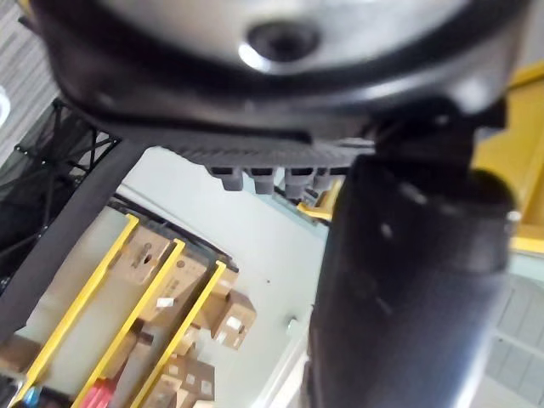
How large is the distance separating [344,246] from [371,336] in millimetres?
19

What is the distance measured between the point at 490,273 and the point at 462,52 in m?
0.040

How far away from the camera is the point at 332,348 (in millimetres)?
61

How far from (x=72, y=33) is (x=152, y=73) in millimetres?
13

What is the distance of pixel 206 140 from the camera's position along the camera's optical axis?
0.184 feet

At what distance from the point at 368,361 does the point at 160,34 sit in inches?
2.97

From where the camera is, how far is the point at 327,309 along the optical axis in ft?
0.207

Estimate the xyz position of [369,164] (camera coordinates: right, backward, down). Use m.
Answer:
(0.018, -0.053, -0.011)

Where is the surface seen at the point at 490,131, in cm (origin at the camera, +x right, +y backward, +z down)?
(4.3, -5.2, -1.8)

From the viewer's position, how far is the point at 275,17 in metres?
0.042

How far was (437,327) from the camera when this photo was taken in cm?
4.9

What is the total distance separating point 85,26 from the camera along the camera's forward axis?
1.63 inches

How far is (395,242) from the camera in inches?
1.95

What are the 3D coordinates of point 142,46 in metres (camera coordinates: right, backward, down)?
(-0.026, -0.046, -0.031)

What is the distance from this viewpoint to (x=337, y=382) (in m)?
0.059

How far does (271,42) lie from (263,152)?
23mm

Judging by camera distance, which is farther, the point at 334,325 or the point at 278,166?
the point at 278,166

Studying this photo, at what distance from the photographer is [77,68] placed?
0.045 metres

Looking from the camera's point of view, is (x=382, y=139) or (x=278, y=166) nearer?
(x=382, y=139)

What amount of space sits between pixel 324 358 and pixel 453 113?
0.062 meters
